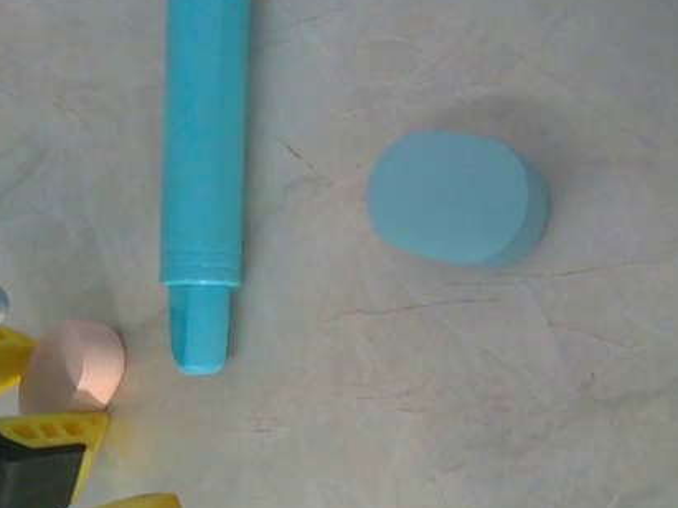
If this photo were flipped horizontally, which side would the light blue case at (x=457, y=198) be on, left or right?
Left.
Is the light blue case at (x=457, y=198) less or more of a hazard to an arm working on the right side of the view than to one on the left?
More.
